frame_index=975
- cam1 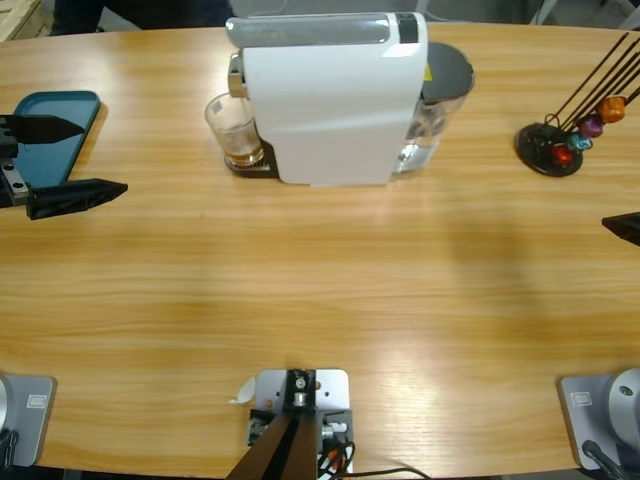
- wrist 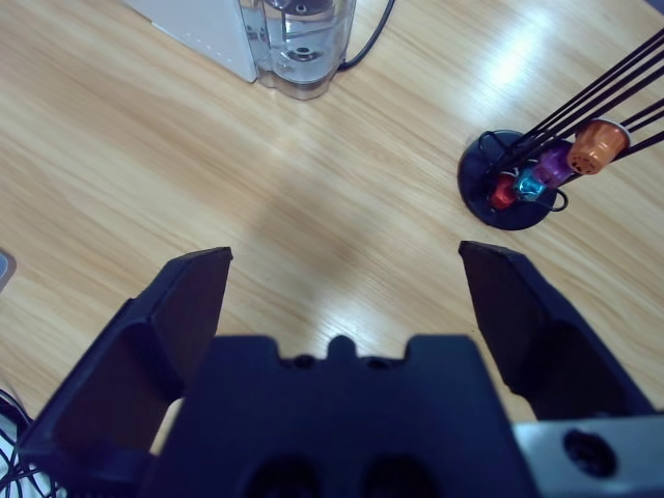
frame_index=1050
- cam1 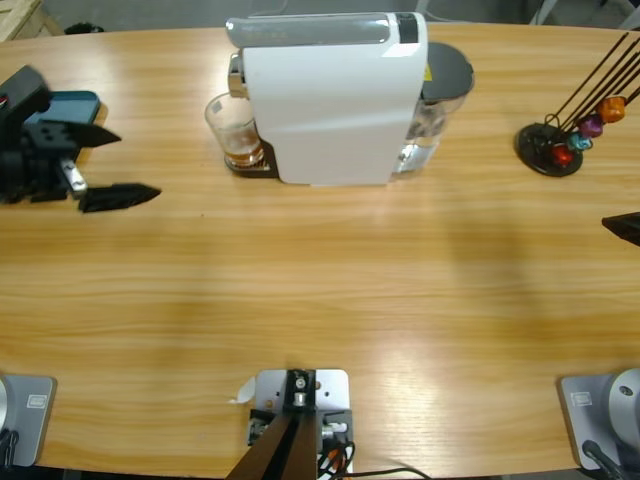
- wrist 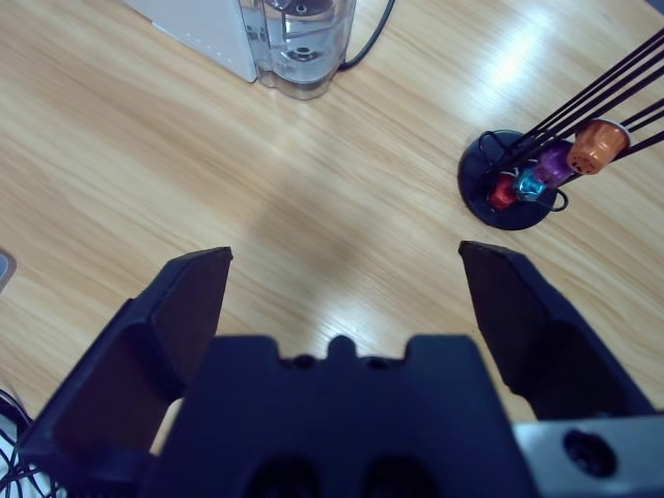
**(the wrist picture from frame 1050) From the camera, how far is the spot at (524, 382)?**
84 mm

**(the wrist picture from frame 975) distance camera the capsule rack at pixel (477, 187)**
323 mm

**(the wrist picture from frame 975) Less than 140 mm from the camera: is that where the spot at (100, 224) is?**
no

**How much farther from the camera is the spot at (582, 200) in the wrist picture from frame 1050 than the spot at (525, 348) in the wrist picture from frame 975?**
268 mm

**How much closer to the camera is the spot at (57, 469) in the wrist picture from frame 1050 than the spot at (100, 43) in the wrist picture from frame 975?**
259 mm

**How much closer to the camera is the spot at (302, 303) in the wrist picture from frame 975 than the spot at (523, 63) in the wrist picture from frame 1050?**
54 mm

